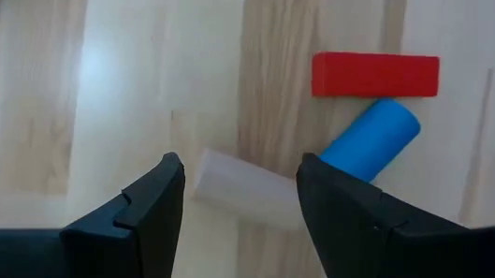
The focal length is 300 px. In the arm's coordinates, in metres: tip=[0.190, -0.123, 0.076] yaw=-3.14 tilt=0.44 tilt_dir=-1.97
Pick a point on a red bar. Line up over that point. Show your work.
Red bar: pixel (374, 75)
Spot straight below the gripper: (209, 156)
Offset right in the picture ≈ 0.095 m
Offset up in the picture ≈ 0.047 m
Picture right, in the arm's axes = (cos(yaw), sin(yaw)) = (cos(-3.14), sin(-3.14)) = (-1.000, -0.002)
Picture up, in the arm's axes = (-sin(yaw), cos(yaw)) = (0.002, -1.000)
Move = offset right × picture right + offset up × picture up = 0.095 × (-1.000, -0.002) + 0.047 × (0.002, -1.000) = (-0.095, -0.047) m
New position = tip + move = (0.190, -0.123) + (-0.095, -0.047) = (0.095, -0.170) m
Distance to move = √((-0.095)² + (-0.047)²) = 0.106 m
Lined up before the move (within 0.02 m)? 0.106 ≥ 0.02, so no
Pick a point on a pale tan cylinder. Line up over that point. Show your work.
Pale tan cylinder: pixel (241, 191)
Spot straight below the gripper: (209, 156)
Offset right in the picture ≈ 0.018 m
Offset up in the picture ≈ -0.020 m
Picture right, in the arm's axes = (cos(yaw), sin(yaw)) = (cos(-3.14), sin(-3.14)) = (-1.000, -0.002)
Picture up, in the arm's axes = (-sin(yaw), cos(yaw)) = (0.002, -1.000)
Move = offset right × picture right + offset up × picture up = 0.018 × (-1.000, -0.002) + (-0.020) × (0.002, -1.000) = (-0.018, 0.020) m
New position = tip + move = (0.190, -0.123) + (-0.018, 0.020) = (0.172, -0.103) m
Distance to move = √((-0.018)² + 0.020²) = 0.027 m
Lined up before the move (within 0.02 m)? 0.027 ≥ 0.02, so no
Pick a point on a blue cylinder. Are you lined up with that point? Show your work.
Blue cylinder: pixel (373, 140)
Spot straight below the gripper: (209, 156)
Offset right in the picture ≈ 0.088 m
Offset up in the picture ≈ 0.009 m
Picture right, in the arm's axes = (cos(yaw), sin(yaw)) = (cos(-3.14), sin(-3.14)) = (-1.000, -0.002)
Picture up, in the arm's axes = (-sin(yaw), cos(yaw)) = (0.002, -1.000)
Move = offset right × picture right + offset up × picture up = 0.088 × (-1.000, -0.002) + 0.009 × (0.002, -1.000) = (-0.088, -0.009) m
New position = tip + move = (0.190, -0.123) + (-0.088, -0.009) = (0.102, -0.132) m
Distance to move = √((-0.088)² + (-0.009)²) = 0.088 m
Lined up (within 0.02 m)? 0.088 ≥ 0.02, so no
